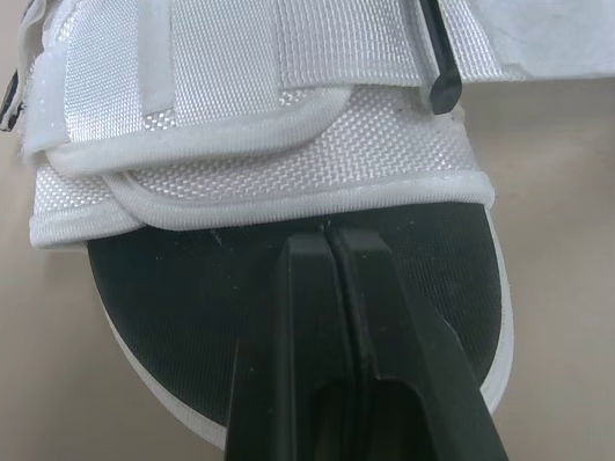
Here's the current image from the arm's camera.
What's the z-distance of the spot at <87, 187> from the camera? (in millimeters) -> 101mm.
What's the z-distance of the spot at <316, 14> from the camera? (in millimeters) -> 91mm.
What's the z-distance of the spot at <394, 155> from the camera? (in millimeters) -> 99mm.
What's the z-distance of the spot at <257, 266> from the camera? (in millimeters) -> 95mm.
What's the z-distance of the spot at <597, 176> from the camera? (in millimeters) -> 117mm.
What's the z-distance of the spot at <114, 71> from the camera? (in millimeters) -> 98mm.
